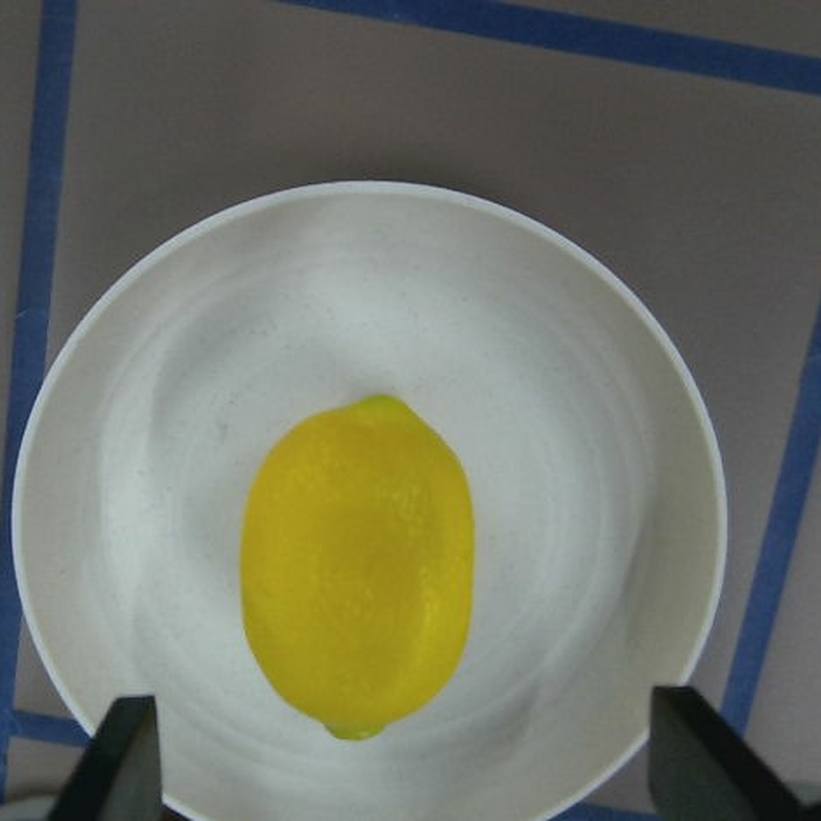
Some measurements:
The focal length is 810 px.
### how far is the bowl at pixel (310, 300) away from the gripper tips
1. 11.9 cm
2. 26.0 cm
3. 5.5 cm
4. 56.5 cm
1.

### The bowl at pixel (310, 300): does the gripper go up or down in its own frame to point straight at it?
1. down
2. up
2.

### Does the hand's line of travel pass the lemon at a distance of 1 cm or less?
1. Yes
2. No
2.

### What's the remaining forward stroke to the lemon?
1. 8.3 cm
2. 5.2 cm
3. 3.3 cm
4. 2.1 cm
3.

